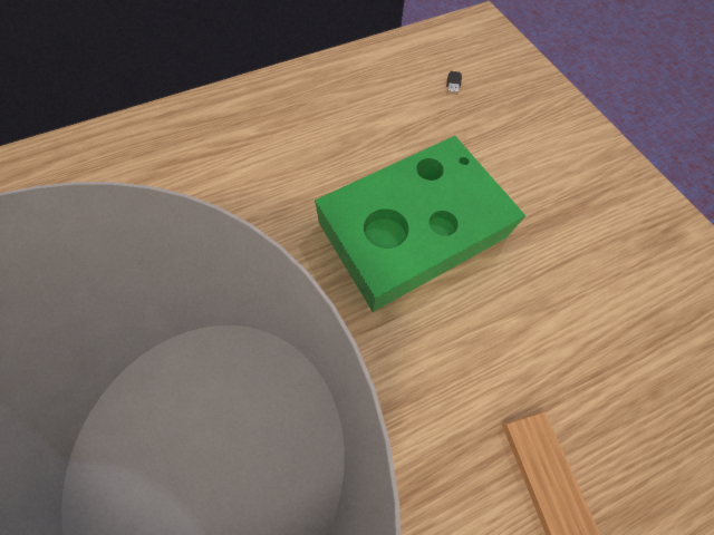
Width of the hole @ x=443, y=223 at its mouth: 24 mm
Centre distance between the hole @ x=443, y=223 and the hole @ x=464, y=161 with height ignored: 70 mm
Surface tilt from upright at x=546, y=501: 89°
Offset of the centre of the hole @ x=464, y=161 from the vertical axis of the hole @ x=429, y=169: 33 mm
